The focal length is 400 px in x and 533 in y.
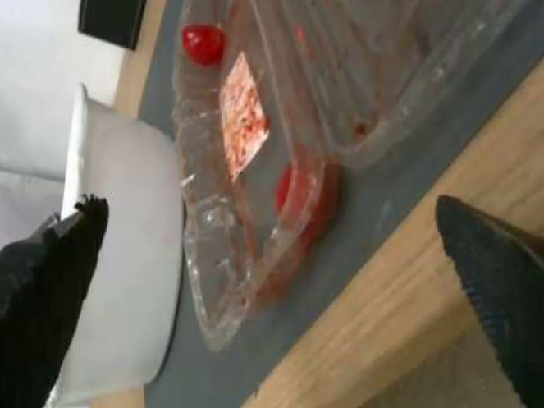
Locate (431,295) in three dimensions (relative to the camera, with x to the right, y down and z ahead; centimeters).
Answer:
(5.2, 2.3, 13.6)

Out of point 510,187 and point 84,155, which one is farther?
point 84,155

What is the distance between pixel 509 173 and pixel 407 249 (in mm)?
38

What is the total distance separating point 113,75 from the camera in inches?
32.75

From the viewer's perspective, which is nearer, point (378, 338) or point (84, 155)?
point (378, 338)

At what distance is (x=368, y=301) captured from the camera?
158mm

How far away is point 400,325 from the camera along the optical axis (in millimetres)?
145

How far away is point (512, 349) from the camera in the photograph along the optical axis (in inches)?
3.78

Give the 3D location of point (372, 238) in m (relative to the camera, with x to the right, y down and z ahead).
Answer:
(0.039, 0.010, 0.158)

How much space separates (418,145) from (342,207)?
4.1 cm

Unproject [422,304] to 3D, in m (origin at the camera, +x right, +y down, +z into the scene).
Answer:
(0.051, 0.025, 0.138)

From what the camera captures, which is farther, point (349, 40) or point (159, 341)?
point (159, 341)

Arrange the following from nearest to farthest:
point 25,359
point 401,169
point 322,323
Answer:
1. point 25,359
2. point 401,169
3. point 322,323

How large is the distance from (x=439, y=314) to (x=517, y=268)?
0.142 feet

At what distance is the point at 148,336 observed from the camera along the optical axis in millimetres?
319

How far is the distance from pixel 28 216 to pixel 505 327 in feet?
3.577

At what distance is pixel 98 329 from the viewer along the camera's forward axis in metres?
0.288

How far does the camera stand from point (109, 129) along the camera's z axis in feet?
1.031

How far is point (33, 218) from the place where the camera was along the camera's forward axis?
0.965 metres

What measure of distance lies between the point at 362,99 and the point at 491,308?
3.23 inches

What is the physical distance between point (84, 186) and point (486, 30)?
0.828 feet

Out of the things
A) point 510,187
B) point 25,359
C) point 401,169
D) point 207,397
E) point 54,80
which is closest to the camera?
point 25,359

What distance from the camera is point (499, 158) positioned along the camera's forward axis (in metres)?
0.120
